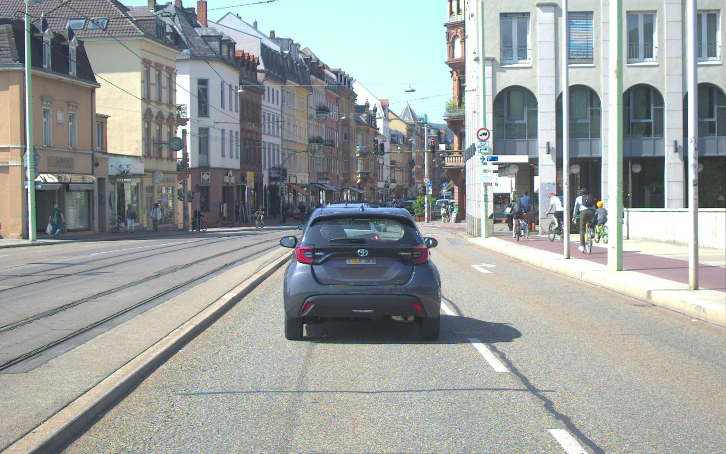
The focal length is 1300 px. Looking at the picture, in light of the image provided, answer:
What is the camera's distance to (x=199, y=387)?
1091cm

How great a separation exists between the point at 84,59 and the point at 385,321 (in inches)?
2259

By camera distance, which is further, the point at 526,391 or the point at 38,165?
the point at 38,165

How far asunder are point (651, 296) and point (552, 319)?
4.08 metres

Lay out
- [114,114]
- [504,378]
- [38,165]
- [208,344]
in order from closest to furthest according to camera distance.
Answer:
[504,378] < [208,344] < [38,165] < [114,114]

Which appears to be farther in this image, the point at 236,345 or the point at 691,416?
the point at 236,345

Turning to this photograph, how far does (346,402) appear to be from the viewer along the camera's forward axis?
10076mm

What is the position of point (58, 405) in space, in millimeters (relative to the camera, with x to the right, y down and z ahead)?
(-2170, 1308, 9317)

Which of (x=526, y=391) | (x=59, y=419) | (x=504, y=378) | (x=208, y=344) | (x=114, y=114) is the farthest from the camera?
(x=114, y=114)

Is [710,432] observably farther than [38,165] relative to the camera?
No

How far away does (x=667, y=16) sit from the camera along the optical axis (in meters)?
58.5

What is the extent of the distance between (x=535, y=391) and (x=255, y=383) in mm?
2380

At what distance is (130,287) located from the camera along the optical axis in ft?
77.1

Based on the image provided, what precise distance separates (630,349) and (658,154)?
46.2 metres

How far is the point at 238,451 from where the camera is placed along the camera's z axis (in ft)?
26.5

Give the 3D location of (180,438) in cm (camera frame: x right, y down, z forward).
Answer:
(-118, 141, 850)

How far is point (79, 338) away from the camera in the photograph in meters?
14.3

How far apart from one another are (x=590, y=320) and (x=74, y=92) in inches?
2107

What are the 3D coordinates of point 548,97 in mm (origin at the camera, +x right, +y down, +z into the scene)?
(8514, -5633, 58691)

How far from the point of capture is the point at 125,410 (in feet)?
31.3

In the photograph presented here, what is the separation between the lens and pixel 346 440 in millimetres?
8461

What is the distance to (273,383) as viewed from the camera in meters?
11.1

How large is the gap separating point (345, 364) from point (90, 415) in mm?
3995
